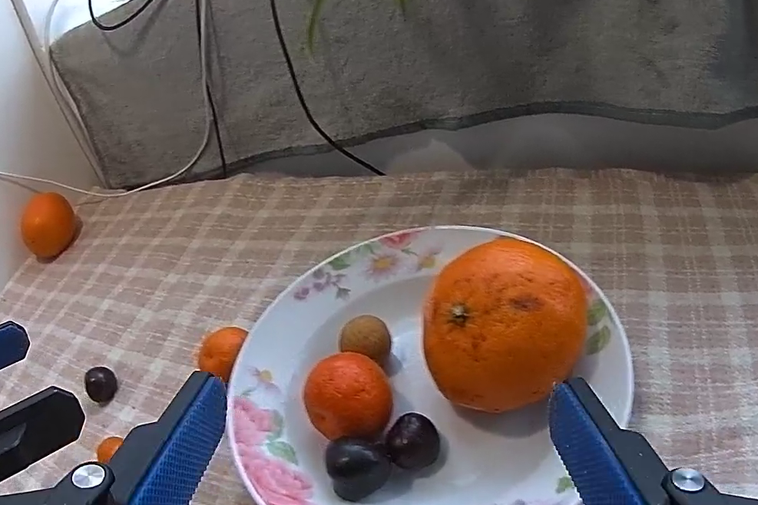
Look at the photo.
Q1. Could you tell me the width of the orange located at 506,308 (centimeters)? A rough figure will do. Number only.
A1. 7

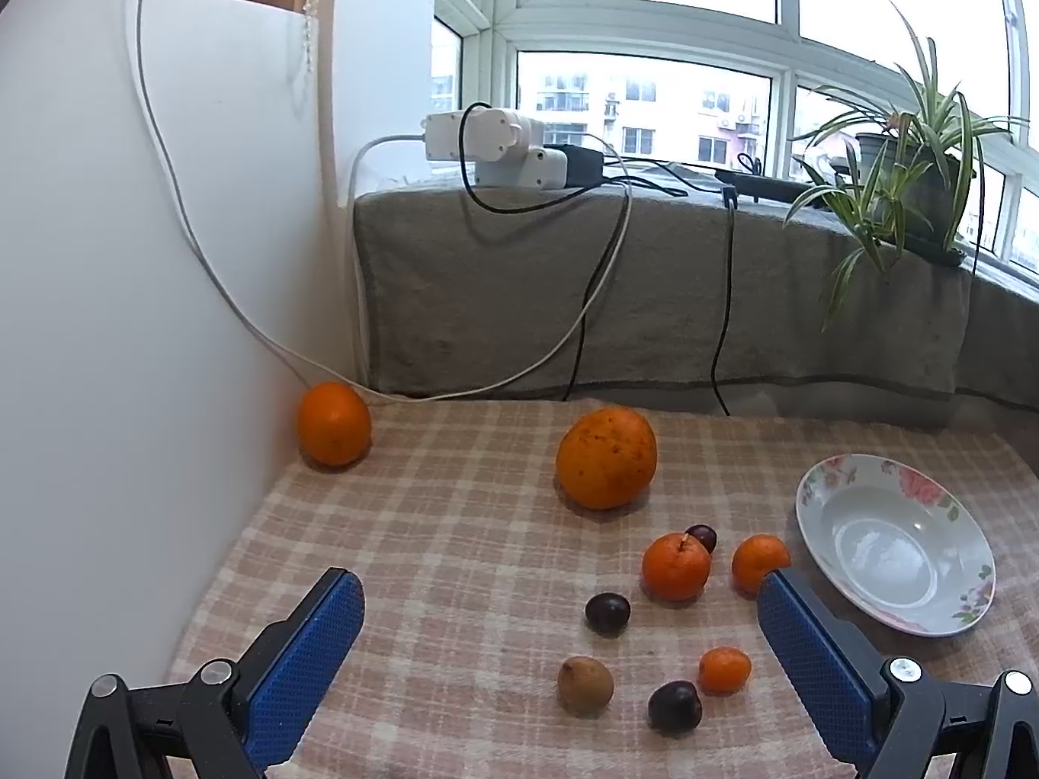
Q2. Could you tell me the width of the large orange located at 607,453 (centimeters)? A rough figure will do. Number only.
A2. 7

